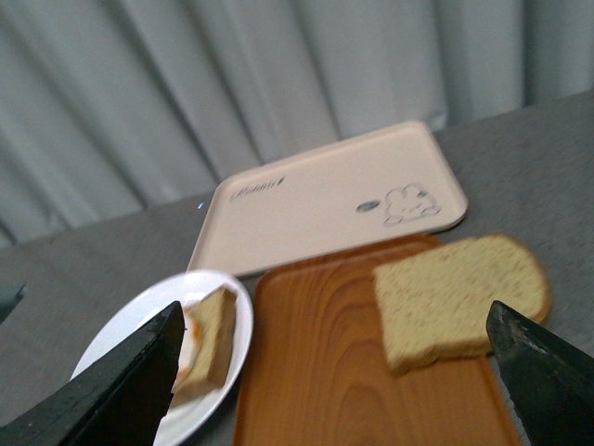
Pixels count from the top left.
- Would the gripper still be short of the plate near [187, 287] after advancing 30in in the direction it points?
[A] Yes
[B] No
- [B]
- How far does the brown wood-grain tray near [318, 386] lie from the point of view of this shot?
[A] 7.0in
[B] 13.2in
- [B]
- Is the target, the plate near [187, 287], left or right of where the fingers are?
[A] left
[B] right
- [A]
- In the wrist-mounted camera's frame, is an up or a down shift needed to point at the brown wood-grain tray near [318, 386]?
[A] up
[B] down
- [B]
